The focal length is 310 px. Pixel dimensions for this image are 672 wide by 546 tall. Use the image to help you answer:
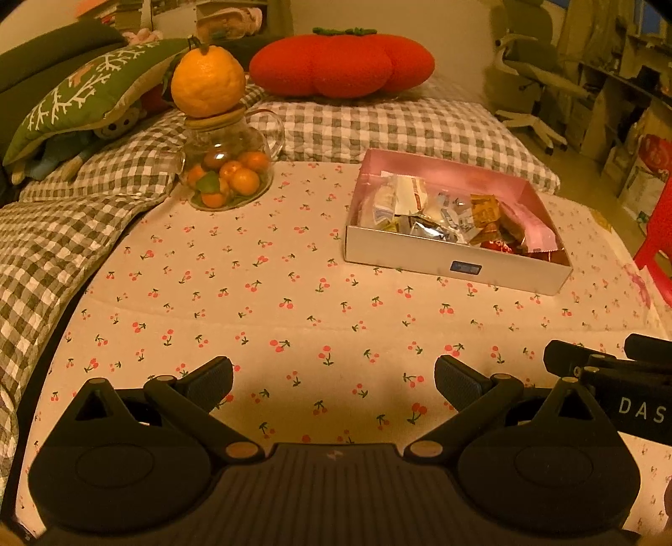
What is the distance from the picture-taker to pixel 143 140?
422mm

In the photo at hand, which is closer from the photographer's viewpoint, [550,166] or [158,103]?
[158,103]

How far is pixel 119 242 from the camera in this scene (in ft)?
1.08

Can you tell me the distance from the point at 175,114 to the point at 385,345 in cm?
62.3

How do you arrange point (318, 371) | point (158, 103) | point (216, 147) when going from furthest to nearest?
point (158, 103), point (216, 147), point (318, 371)

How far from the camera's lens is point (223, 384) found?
11.9cm

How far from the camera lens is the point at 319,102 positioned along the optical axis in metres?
0.49

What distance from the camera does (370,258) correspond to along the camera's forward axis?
0.32 m

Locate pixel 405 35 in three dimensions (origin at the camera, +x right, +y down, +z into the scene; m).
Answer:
(0.504, -1.726, 1.609)

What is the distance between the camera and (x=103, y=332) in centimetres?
25.9

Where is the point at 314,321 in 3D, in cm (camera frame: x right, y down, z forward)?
(-1.7, 3.2, 28.1)

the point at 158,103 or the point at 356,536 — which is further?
the point at 158,103

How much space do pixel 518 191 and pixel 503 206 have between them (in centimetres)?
13.4

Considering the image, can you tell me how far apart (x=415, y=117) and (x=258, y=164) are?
281mm

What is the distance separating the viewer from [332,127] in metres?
0.46

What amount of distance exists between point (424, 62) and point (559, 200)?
352 millimetres

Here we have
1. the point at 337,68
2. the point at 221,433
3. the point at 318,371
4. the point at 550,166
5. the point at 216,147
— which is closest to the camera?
the point at 221,433

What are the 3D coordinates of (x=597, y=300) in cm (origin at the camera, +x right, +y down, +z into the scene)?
(33.6, 1.9, 29.1)

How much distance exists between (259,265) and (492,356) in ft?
0.82

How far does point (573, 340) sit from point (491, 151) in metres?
0.35

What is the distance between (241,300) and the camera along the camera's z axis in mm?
297

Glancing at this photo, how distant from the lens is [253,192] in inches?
15.91

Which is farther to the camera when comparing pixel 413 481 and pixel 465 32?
pixel 465 32
